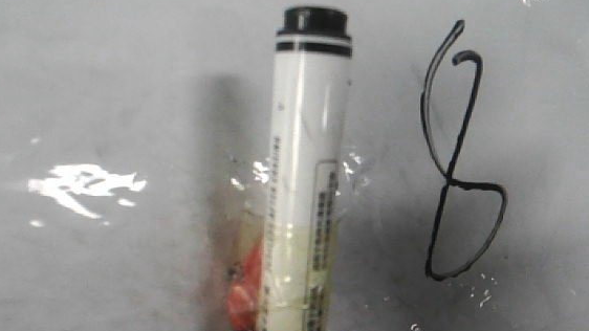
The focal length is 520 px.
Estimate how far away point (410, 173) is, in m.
0.171
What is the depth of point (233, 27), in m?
0.123
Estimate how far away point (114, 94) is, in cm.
10.9
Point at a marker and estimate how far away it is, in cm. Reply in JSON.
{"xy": [312, 62], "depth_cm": 8.8}
